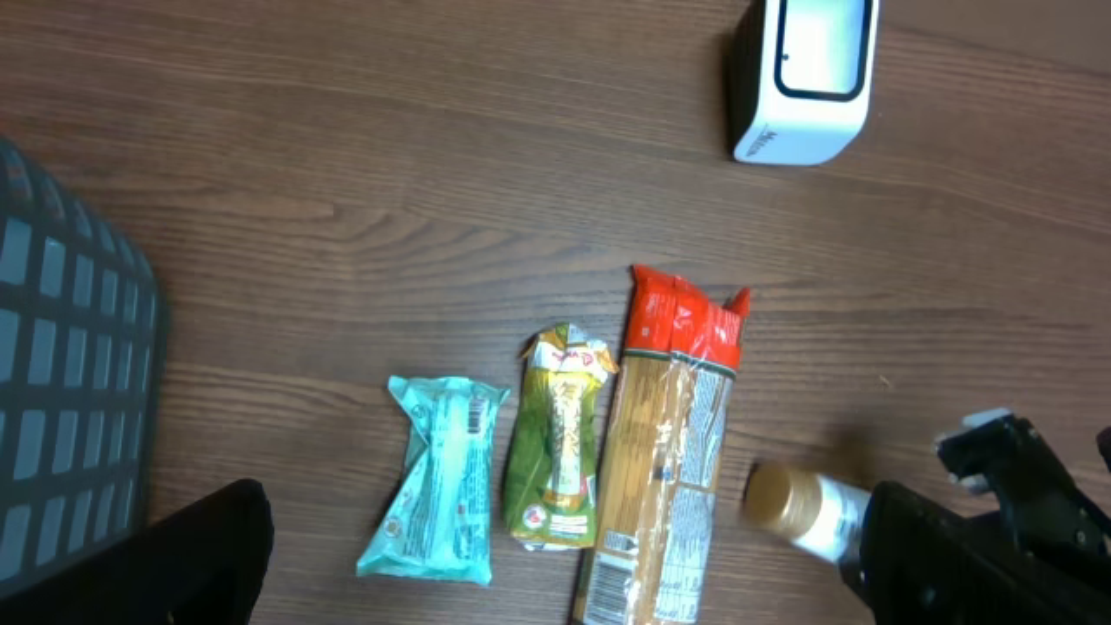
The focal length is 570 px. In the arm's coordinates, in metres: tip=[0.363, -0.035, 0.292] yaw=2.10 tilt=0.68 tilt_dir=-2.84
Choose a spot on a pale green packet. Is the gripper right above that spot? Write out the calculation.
Pale green packet: pixel (429, 544)
Spot straight below the gripper: (475, 453)
Error right in the image ≈ -0.025 m
Error up in the image ≈ -0.053 m
Image right, in the arm's axes = (cos(yaw), sin(yaw)) = (cos(2.10), sin(2.10)) = (-0.505, 0.863)
Image up, in the arm's axes = (-sin(yaw), cos(yaw)) = (-0.863, -0.505)
Move = error right * image right + error up * image up = -0.025 * (-0.505, 0.863) + (-0.053) * (-0.863, -0.505) = (0.058, 0.005) m
New position = tip + move = (0.363, -0.035) + (0.058, 0.005) = (0.421, -0.030) m
Distance to move = sqrt(0.058^2 + 0.005^2) = 0.058 m
Lined up (within 0.02 m)? 0.058 >= 0.02, so no
